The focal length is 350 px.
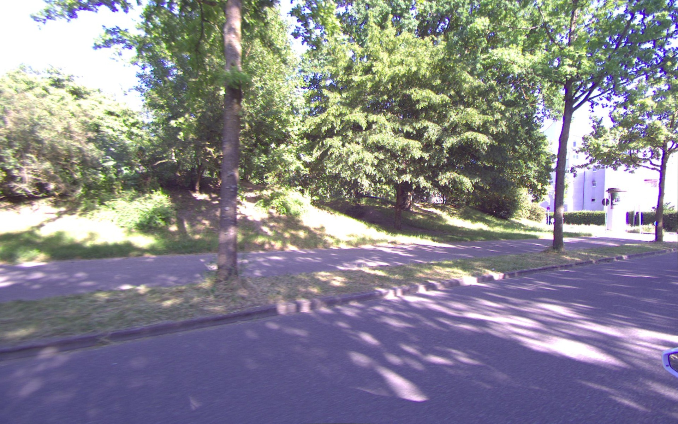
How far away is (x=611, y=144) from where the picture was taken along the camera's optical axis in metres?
19.3

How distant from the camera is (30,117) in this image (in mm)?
10040

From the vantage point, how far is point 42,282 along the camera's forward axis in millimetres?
6168

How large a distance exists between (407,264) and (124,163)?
1101cm

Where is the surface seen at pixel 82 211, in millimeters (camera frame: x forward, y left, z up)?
(10908, 8132, 102)

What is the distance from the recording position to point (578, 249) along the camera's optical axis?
46.2ft

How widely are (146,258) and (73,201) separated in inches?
195

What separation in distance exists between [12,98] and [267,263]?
7.94 m

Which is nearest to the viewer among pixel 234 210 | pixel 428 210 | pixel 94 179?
pixel 234 210

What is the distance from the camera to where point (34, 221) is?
1004 centimetres

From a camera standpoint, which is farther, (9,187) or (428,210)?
(428,210)

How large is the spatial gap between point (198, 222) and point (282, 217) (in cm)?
316

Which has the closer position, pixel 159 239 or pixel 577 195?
pixel 159 239

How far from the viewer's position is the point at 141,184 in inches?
502

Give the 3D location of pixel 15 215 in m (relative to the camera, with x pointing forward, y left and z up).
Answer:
(10.31, 9.66, -0.03)

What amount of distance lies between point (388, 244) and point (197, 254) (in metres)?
7.08

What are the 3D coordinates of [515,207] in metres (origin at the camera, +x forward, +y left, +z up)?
(31.72, -15.82, 0.62)

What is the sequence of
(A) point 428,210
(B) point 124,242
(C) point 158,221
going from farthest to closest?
1. (A) point 428,210
2. (C) point 158,221
3. (B) point 124,242

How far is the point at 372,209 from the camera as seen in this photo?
952 inches

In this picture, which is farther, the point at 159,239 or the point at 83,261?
the point at 159,239

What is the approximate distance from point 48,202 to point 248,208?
20.8 feet

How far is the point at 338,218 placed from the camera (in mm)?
15658

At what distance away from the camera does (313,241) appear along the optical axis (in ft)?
41.3
